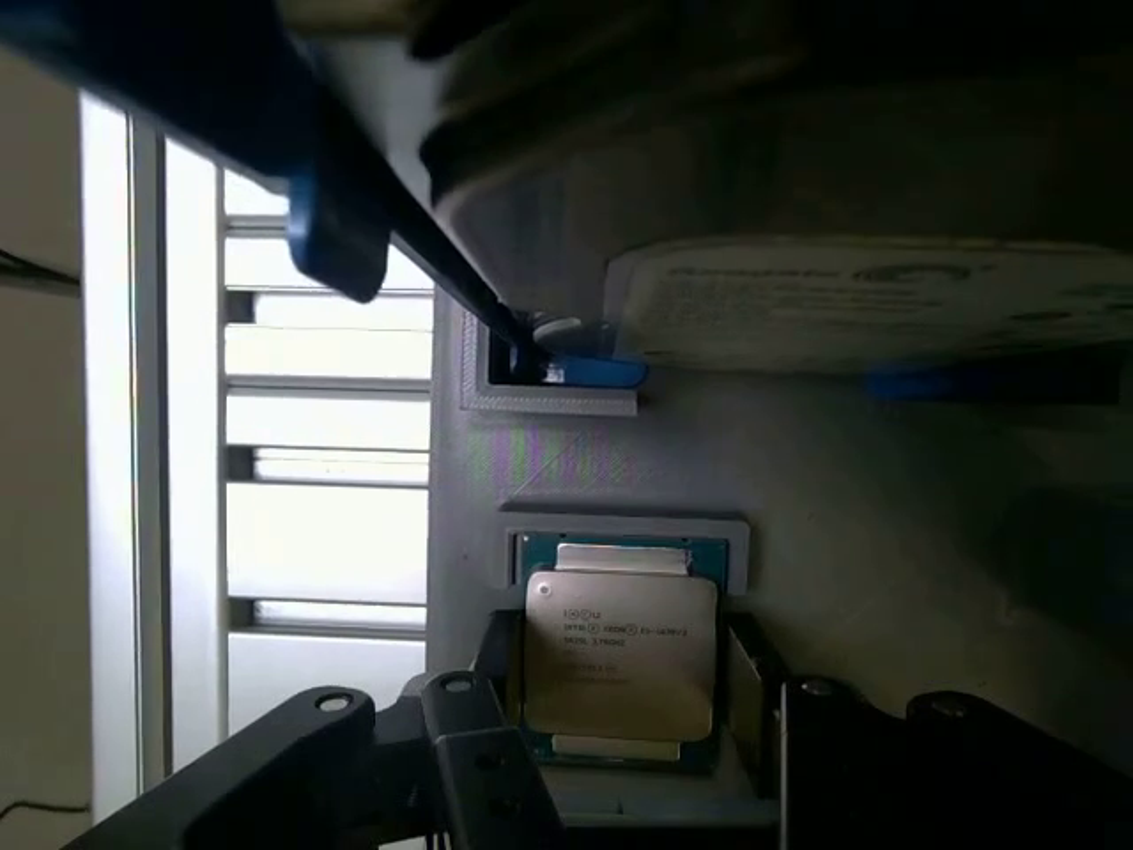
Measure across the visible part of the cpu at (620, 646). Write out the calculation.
Actual size ≈ 4.5 cm
Edges: (616, 764), (624, 547)
Size in the image = √((624 − 616)² + (764 − 547)²) = 217 px
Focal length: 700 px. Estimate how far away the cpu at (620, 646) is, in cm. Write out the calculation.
Depth = focal length × actual size / size in the image = 700 × 4.5 / 217 = 14.5 cm
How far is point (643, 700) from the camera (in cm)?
14.0
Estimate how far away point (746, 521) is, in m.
0.163
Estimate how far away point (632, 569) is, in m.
0.143
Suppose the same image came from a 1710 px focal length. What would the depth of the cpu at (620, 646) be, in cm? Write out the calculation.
Depth = focal length × actual size / size in the image = 1710 × 4.5 / 217 = 35.5 cm
